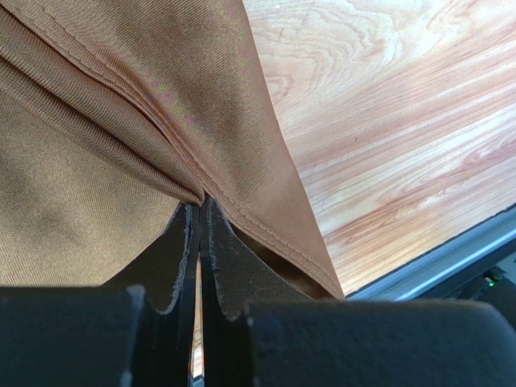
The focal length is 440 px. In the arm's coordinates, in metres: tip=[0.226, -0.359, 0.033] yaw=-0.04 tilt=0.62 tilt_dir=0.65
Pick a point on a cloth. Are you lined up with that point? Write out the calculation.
Cloth: at (39, 27)
Going straight down, the gripper lands at: (170, 176)
Offset right in the picture ≈ -0.039 m
Offset up in the picture ≈ 0.061 m
Picture right, in the arm's axes = (cos(yaw), sin(yaw)) = (cos(-0.04), sin(-0.04)) = (0.999, -0.040)
Picture up, in the arm's axes = (-sin(yaw), cos(yaw)) = (0.040, 0.999)
Move = offset right × picture right + offset up × picture up = -0.039 × (0.999, -0.040) + 0.061 × (0.040, 0.999) = (-0.037, 0.062) m
Goal = tip + move = (0.226, -0.359) + (-0.037, 0.062) = (0.189, -0.297) m
Length of the move = √((-0.037)² + 0.062²) = 0.072 m
Lined up (within 0.02 m)? 0.072 ≥ 0.02, so no
